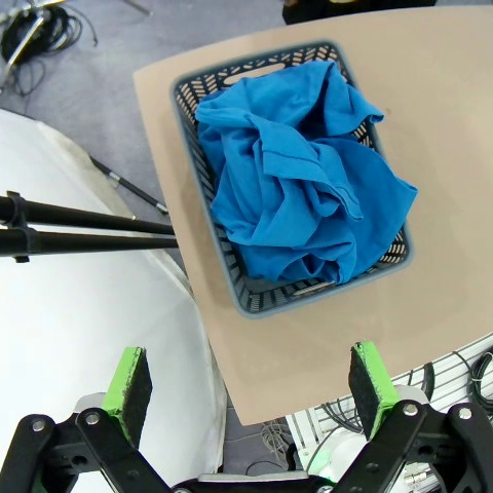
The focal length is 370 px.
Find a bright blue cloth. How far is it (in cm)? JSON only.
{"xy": [309, 204], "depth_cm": 38.1}
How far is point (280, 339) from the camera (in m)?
0.547
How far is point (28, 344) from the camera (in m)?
0.520
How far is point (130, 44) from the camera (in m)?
1.401
